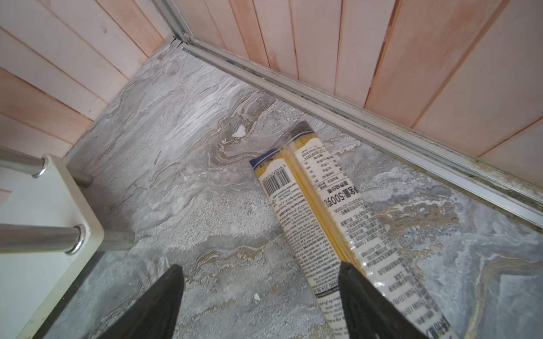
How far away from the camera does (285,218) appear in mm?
198

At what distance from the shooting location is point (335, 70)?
0.258m

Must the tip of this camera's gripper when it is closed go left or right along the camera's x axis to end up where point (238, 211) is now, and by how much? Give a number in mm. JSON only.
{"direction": "left", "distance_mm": 29}

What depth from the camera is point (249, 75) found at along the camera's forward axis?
1.098 ft

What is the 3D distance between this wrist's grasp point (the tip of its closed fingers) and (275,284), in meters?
0.126

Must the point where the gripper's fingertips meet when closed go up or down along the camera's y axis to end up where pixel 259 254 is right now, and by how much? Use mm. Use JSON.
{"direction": "down", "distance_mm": 43}

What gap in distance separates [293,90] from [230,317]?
0.322m

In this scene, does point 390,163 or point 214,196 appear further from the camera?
point 214,196

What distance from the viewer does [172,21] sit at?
0.412 m

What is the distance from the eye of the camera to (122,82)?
0.417 meters

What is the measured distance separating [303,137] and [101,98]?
442mm

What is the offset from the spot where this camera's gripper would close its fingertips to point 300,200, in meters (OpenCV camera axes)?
(0.040, -0.018, 0.100)

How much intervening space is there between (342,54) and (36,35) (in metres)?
0.473

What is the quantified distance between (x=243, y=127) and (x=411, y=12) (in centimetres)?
21.0

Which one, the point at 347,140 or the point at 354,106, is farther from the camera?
the point at 354,106

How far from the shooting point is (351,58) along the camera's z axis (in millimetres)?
225

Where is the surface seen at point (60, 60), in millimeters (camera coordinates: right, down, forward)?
(-356, -178, 336)

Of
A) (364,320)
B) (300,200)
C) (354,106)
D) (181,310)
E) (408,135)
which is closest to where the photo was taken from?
(364,320)

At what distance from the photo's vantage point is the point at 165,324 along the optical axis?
0.262ft

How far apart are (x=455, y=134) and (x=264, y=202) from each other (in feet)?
0.757

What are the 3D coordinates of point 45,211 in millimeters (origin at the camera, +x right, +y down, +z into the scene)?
(-293, 57, 258)

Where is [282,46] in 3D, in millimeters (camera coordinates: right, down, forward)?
(34, -173, 290)

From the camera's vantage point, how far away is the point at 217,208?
255 millimetres

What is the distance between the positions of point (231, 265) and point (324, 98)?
27.0cm

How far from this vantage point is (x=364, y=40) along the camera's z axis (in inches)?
7.82

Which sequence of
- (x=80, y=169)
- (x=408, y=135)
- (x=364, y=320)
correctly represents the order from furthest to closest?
(x=80, y=169) → (x=408, y=135) → (x=364, y=320)
